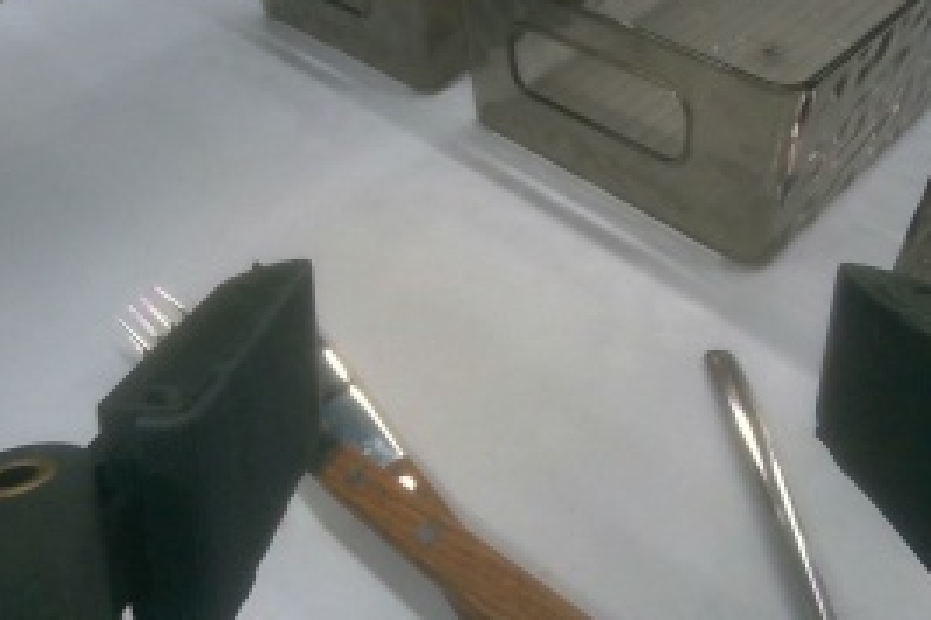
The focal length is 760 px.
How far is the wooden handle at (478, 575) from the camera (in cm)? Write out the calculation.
Real span ≈ 1.3 cm
Edge pixels: (460, 601), (496, 553)
Apparent span = √((496 - 460)² + (601 - 553)²) = 60 px
Distance from the camera = focal length × real span / apparent span = 760 × 1.3 / 60 = 16.5 cm
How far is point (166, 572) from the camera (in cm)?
6.8
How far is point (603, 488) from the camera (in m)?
0.22
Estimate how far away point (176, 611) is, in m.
0.07
